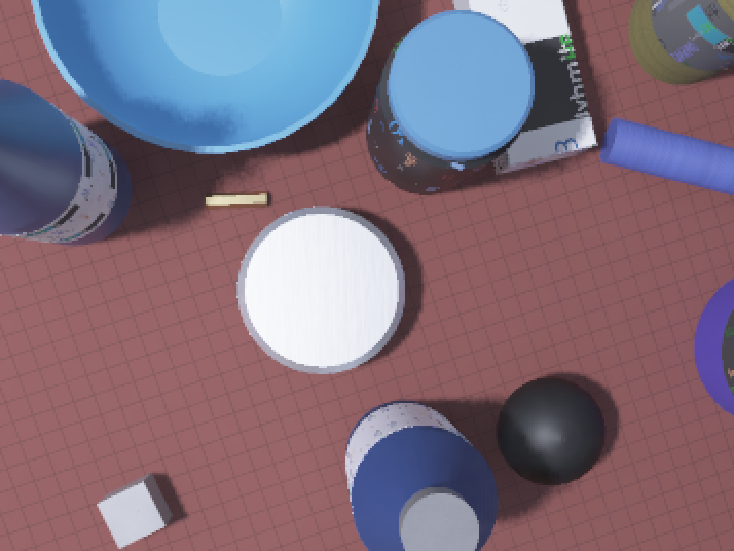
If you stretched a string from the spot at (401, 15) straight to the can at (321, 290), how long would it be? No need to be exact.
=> 16 cm
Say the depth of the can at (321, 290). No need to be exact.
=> 52 cm
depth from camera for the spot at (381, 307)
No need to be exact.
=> 52 cm
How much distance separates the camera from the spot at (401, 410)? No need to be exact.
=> 51 cm
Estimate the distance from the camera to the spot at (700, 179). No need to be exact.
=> 54 cm
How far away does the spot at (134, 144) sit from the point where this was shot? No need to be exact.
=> 55 cm
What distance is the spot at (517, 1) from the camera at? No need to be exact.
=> 52 cm
